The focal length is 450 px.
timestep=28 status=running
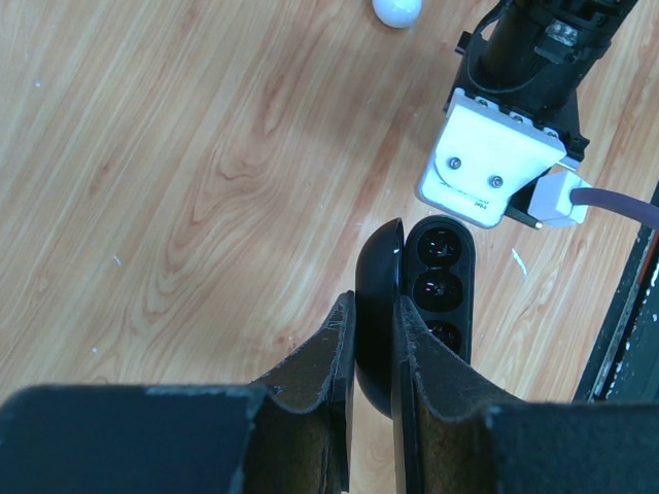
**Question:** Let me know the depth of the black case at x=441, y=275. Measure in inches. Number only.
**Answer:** 5.7

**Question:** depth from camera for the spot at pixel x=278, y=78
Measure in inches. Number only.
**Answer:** 13.6

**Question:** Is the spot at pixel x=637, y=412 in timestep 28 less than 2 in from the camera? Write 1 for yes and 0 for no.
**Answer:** 1

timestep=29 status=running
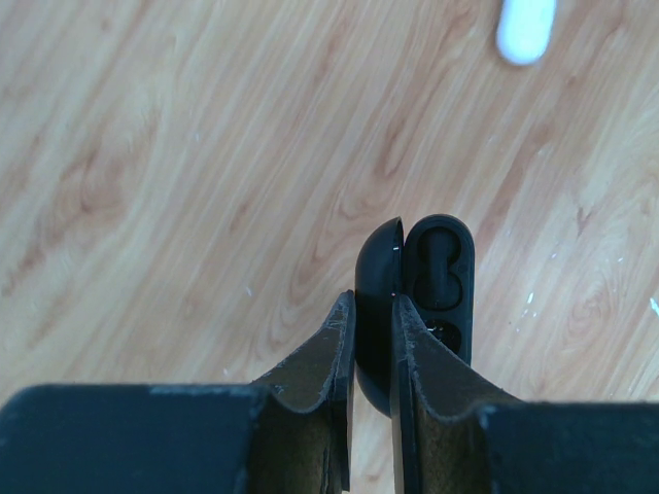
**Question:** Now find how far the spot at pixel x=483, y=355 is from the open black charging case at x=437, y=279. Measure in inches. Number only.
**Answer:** 8.9

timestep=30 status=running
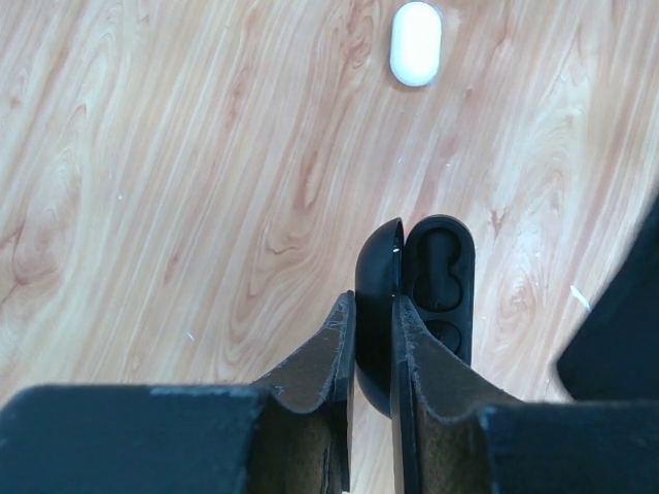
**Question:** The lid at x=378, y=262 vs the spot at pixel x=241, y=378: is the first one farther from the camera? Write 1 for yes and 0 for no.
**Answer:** 0

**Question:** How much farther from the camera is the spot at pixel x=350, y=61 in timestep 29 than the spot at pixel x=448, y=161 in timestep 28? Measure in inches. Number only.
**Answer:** 6.3

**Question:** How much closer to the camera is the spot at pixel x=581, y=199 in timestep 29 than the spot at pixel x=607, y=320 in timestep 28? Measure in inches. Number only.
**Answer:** 3.0

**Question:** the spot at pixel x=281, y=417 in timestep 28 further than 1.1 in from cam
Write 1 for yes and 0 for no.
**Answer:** 1

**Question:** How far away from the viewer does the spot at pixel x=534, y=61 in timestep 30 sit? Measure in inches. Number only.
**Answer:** 14.4

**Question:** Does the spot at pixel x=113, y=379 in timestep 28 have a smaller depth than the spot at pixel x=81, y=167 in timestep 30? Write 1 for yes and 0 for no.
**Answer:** 1

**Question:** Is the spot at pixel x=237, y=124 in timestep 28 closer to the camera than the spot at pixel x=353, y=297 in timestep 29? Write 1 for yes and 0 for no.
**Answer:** 0

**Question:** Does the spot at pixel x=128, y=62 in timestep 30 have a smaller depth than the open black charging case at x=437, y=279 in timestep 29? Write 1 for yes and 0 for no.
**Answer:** 0

